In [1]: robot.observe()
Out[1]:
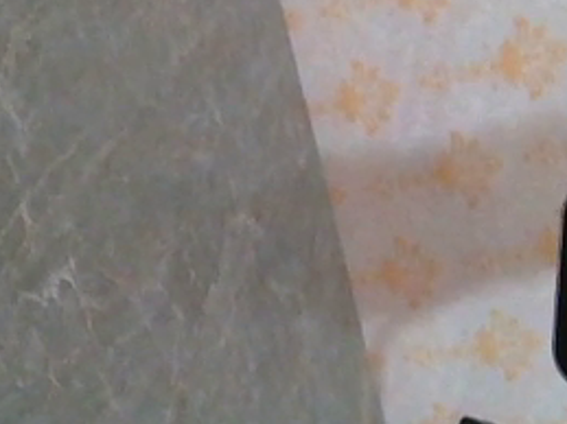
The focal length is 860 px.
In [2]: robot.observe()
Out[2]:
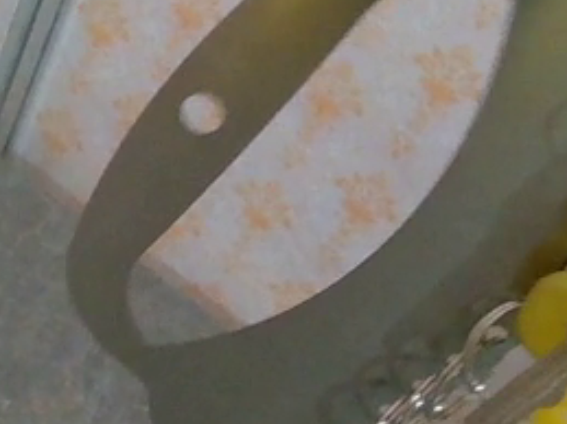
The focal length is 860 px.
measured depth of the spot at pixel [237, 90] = 6.0 inches
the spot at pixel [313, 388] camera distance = 7.0 inches
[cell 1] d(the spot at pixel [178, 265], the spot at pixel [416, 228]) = 12.5 inches
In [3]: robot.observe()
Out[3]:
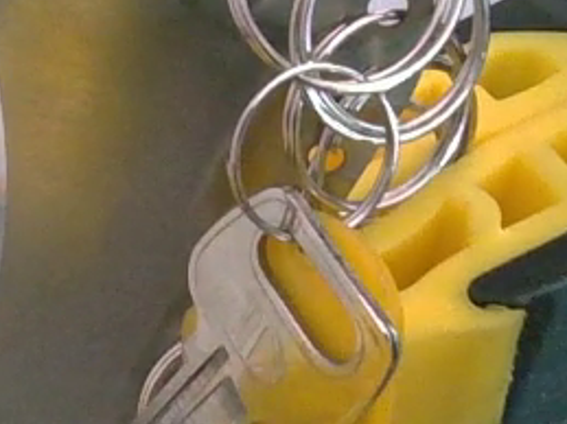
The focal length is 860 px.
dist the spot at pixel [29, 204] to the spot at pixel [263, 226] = 1.2 inches
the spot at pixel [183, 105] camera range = 3.6 inches
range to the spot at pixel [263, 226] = 3.4 inches
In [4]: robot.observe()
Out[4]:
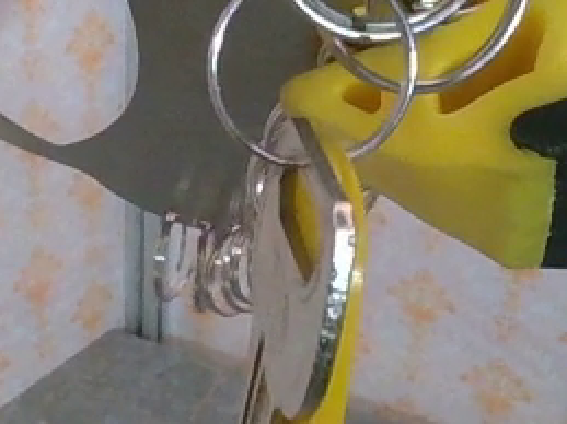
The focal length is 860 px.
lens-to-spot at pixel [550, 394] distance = 28.1 inches
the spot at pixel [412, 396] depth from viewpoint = 30.3 inches
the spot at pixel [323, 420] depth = 3.0 inches
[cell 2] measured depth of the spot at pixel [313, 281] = 30.3 inches
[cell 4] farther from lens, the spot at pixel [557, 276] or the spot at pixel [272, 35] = the spot at pixel [557, 276]
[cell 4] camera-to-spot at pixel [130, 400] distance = 28.7 inches
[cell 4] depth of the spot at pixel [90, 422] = 27.3 inches
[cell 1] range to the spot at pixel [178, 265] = 16.1 inches
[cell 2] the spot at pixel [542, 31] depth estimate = 5.4 inches
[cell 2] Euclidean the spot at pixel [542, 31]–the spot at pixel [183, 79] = 2.4 inches
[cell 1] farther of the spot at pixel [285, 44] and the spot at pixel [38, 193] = the spot at pixel [285, 44]
